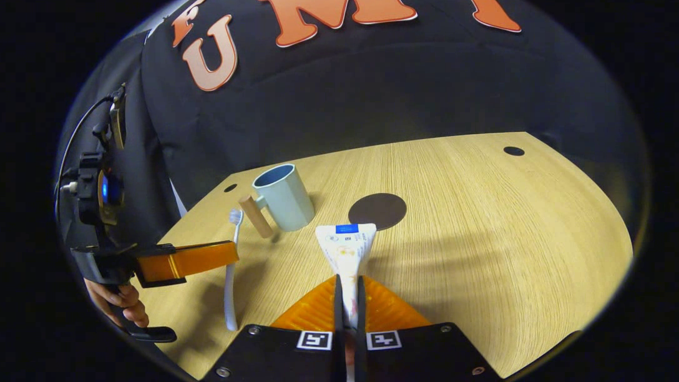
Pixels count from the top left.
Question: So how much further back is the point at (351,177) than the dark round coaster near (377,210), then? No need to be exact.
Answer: Around 11 cm

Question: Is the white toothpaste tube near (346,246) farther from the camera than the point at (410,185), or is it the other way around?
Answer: The point at (410,185)

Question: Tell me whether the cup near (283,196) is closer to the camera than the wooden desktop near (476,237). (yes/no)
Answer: No

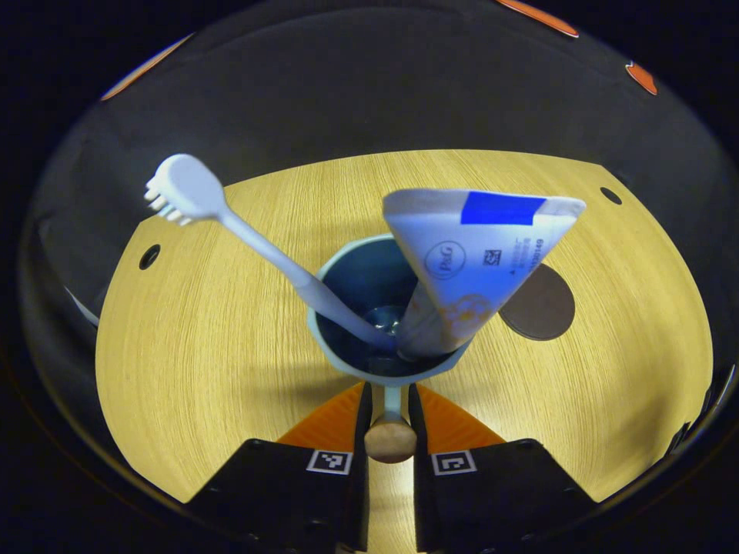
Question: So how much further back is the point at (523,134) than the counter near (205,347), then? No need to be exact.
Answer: Around 9 cm

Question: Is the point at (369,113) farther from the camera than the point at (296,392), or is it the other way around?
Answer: The point at (369,113)

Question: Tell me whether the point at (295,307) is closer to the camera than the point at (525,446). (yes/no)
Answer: No

